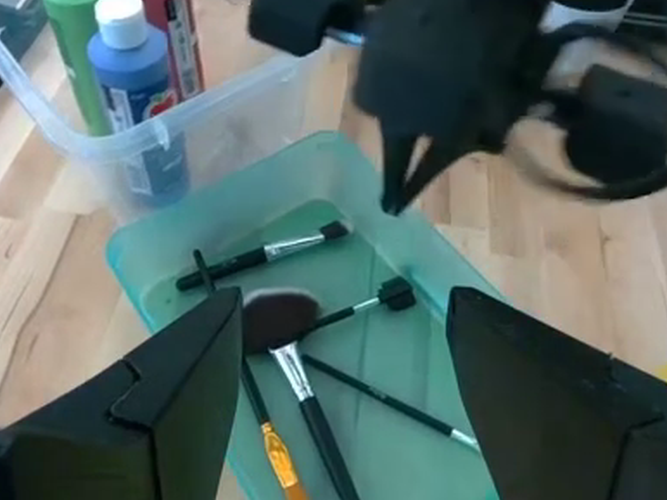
[request] If the blue-purple paint bottle located at (128, 44) were packed so it is in the same image column as the thin brush located at (279, 454), would that mean pushing it left?
[reply] no
[request] Suppose each object is pasted where the other one was. Is the blue-purple paint bottle located at (128, 44) now to the right or left of the dark-handled brush located at (408, 410)?
[reply] right
[request] If the arm must approach the thin brush located at (279, 454) from the side without crossing over the dark-handled brush located at (408, 410) in the image, should it come from the right or left?
[reply] left
